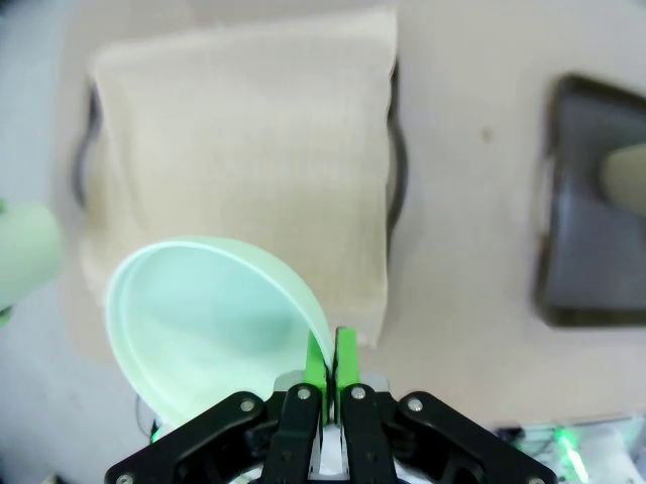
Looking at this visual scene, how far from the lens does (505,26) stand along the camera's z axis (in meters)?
0.321

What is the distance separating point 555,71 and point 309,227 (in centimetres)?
33.8

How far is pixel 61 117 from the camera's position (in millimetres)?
424

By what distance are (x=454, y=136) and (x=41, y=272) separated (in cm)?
40.1

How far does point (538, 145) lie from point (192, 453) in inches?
16.21

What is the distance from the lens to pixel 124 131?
399 mm

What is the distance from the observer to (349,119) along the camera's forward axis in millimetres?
362

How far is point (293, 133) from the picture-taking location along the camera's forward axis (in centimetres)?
37.7

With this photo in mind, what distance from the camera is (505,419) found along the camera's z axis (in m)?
0.410

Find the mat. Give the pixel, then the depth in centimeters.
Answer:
(242, 162), 39.2 centimeters

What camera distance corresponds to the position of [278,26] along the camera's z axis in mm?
359

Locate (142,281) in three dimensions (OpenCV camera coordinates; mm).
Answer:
(-83, 15, 154)

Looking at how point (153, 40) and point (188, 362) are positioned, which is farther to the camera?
point (153, 40)

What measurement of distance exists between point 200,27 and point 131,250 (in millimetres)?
297

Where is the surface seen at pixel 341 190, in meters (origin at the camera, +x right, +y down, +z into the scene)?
(0.018, -0.062, 0.377)

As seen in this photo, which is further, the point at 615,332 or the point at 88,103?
the point at 88,103

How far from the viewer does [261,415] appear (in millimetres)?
99

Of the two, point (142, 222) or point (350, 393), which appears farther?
point (142, 222)
